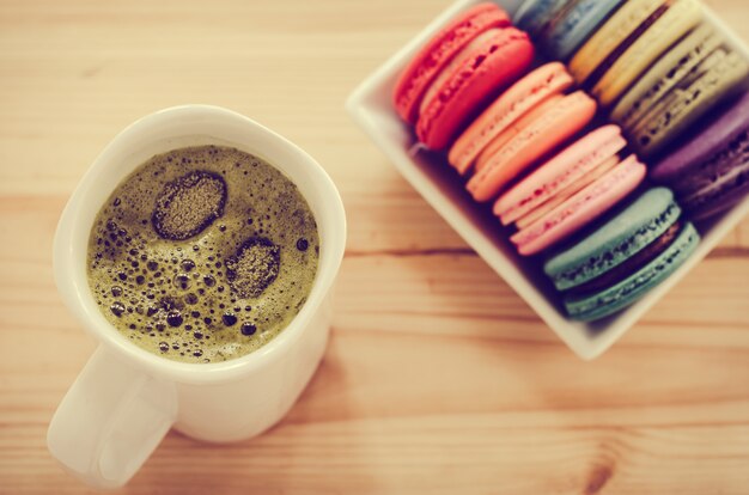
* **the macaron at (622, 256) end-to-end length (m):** 0.047
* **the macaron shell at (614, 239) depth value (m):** 0.373
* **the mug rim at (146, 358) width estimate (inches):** 3.1
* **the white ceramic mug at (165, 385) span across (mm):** 78
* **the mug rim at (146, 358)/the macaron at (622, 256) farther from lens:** macaron
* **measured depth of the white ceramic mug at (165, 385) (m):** 0.316
